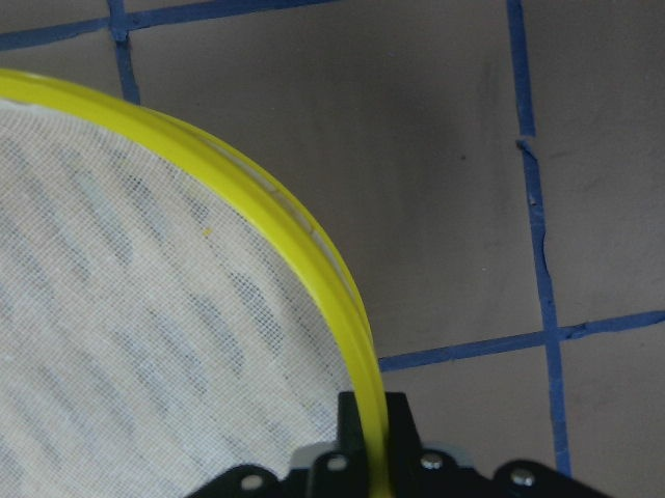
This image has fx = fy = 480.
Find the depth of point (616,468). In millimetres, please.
Around 337 millimetres.
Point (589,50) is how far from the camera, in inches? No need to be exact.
Approximately 12 inches.
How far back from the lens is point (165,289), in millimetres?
Point (165,289) sits about 151 millimetres away.
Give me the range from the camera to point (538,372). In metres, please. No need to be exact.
That's 0.33 metres.
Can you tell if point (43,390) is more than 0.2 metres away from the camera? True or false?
False
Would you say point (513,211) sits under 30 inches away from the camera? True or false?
True
